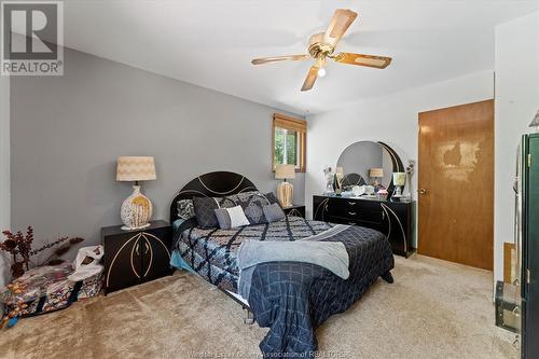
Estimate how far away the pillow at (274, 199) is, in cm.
368.8
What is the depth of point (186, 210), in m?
3.10
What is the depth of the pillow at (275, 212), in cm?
324.2
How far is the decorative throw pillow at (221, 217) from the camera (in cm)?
283.6
